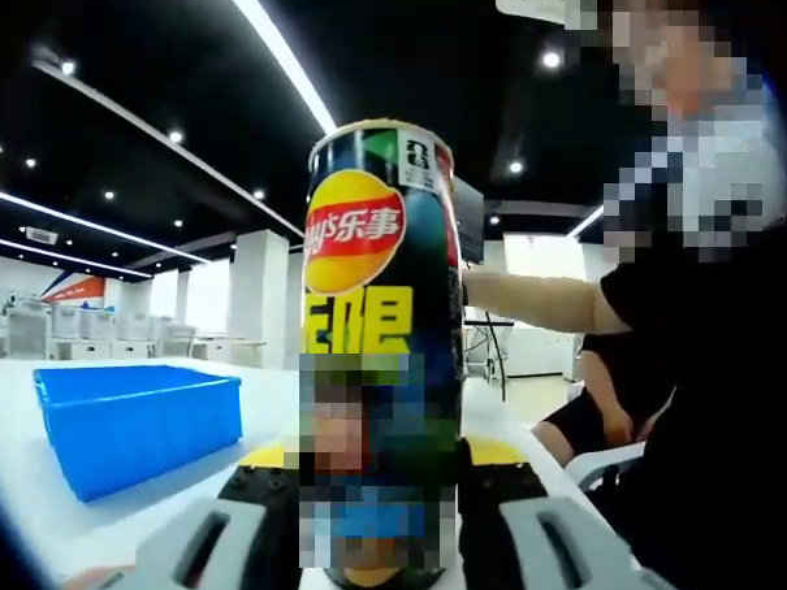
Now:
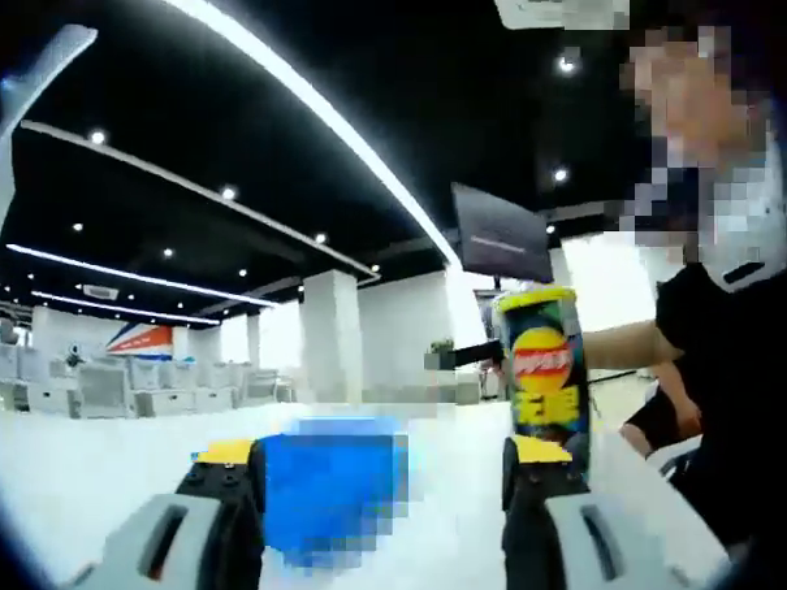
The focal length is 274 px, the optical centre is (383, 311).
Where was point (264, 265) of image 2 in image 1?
[201, 218]
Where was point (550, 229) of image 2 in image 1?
[494, 220]
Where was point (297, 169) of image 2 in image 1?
[247, 121]
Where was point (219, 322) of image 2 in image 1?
[151, 277]
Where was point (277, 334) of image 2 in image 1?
[205, 293]
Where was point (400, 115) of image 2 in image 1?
[361, 80]
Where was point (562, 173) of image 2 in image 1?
[518, 165]
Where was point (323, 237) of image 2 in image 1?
[262, 193]
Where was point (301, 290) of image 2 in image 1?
[233, 248]
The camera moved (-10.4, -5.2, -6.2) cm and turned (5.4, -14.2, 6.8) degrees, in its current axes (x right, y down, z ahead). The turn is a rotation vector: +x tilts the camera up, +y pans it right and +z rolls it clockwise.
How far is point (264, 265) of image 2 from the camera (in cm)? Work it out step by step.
Same point in image 1: (201, 218)
Lens distortion: too large to triangulate
Depth by eye ≈ 455.7 cm
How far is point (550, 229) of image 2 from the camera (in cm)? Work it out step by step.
Same point in image 1: (494, 220)
Lens distortion: too large to triangulate
Depth by eye ≈ 369.6 cm
